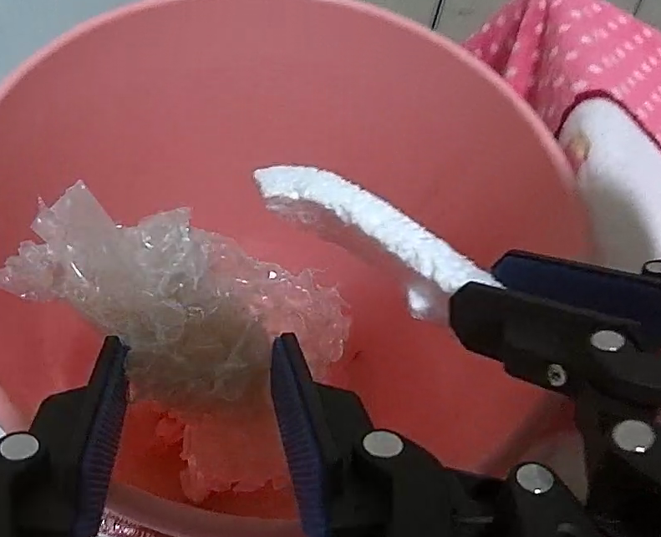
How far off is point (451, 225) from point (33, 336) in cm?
19.1

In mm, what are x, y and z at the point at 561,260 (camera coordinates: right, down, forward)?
(63, -1, 130)

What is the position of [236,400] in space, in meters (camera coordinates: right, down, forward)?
(-0.022, 0.033, 0.125)

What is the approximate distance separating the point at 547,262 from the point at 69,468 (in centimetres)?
12.1

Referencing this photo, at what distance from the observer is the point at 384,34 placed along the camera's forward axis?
219mm

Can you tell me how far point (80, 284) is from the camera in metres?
0.11

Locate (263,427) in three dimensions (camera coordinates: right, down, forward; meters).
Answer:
(-0.017, 0.043, 0.134)

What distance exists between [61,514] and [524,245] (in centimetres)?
17.9

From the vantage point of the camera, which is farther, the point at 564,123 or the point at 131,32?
the point at 564,123

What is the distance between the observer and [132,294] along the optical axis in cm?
11.1

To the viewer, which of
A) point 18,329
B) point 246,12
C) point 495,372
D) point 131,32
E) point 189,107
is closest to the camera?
point 18,329

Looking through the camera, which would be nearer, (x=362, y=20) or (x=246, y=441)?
(x=246, y=441)

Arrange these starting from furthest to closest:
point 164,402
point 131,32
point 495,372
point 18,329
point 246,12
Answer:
point 246,12 → point 131,32 → point 495,372 → point 18,329 → point 164,402

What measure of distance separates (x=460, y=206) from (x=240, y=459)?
0.15 meters

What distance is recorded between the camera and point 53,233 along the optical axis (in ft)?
0.36

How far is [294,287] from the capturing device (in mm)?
141

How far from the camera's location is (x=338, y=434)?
0.09 m

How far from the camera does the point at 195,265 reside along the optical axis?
0.12 meters

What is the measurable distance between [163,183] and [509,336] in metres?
0.21

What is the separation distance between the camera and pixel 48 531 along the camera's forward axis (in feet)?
0.20

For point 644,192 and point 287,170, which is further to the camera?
point 644,192

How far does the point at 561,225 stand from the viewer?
173 mm

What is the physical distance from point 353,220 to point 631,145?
15.5 centimetres
